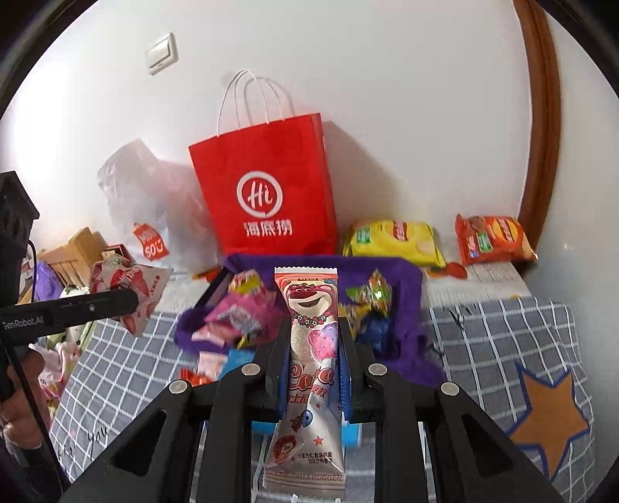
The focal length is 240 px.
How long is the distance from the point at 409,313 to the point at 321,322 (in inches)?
8.76

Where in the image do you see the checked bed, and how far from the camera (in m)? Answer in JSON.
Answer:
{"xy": [503, 329], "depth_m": 0.261}

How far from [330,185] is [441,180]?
0.231 meters

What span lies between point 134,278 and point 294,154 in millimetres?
276

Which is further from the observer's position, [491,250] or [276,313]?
[491,250]

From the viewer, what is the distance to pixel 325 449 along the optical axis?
0.070m

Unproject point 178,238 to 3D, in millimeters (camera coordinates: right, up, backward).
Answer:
(-273, 50, -423)

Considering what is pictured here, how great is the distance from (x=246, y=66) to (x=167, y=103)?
8.17 inches

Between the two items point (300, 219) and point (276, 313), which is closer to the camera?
point (276, 313)

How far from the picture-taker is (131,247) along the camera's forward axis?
17.93 inches

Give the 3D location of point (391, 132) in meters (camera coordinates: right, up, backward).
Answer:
(0.143, 0.244, -0.380)

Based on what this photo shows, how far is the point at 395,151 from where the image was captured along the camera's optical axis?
1.324ft

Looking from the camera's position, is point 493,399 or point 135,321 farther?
point 493,399

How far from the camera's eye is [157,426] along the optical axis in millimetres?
48

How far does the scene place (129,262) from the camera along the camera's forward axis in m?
0.150

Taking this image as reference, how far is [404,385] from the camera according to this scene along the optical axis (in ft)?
0.229

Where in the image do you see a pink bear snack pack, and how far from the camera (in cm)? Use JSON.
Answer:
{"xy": [312, 349], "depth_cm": 9.6}

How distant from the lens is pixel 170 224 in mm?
398

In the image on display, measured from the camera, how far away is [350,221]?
0.508 metres
